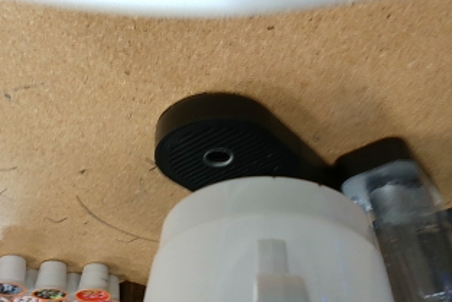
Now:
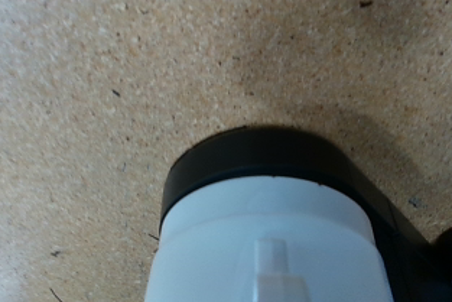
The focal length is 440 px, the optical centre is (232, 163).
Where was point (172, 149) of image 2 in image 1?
[160, 106]
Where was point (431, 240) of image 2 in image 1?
[330, 164]
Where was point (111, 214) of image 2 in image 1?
[121, 145]
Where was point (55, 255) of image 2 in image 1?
[82, 172]
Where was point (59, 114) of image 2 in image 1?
[91, 85]
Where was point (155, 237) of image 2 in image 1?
[151, 161]
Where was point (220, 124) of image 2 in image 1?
[190, 91]
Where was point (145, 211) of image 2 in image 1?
[143, 144]
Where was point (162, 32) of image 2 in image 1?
[154, 41]
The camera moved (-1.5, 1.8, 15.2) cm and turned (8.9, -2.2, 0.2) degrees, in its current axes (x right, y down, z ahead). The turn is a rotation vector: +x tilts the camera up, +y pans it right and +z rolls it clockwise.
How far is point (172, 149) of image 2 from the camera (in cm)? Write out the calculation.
In image 1: (160, 106)
Lens distortion: small
Without the rotation = (160, 106) rotated by (-8.9, 2.2, -0.2) degrees = (178, 175)
Parallax in y = 175 − 149 = 26 px
Pixels from centre = 175 − 163 = 12 px
Depth = (focal length × move down − pixels from centre × move ahead) ÷ parallax = (440 × 1.8 − 12 × 15.2) ÷ 26 = (792 − 182.4) ÷ 26 = 609.6 ÷ 26 = 23.4 cm
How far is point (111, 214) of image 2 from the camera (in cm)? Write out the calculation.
In image 1: (121, 145)
Lens distortion: small
Without the rotation = (121, 145) rotated by (-8.9, 2.2, -0.2) degrees = (138, 214)
Parallax in x = 138 − 111 = 27 px
Pixels from centre = 138 − 232 = -94 px
Depth = (focal length × move right − pixels from centre × move ahead) ÷ parallax = (440 × (-1.5) − (-94) × 15.2) ÷ 27 = (-660 − (-1428.8)) ÷ 27 = 768.8 ÷ 27 = 28.5 cm
